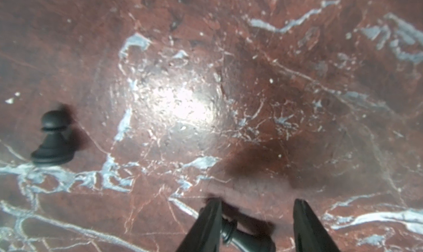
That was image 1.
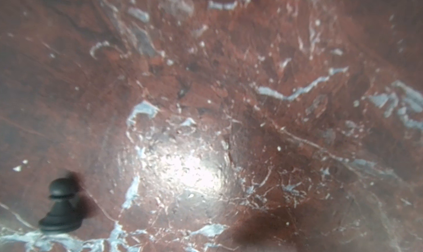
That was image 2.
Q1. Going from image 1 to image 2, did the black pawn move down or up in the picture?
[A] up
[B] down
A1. B

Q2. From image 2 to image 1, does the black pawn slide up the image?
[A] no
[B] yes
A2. B

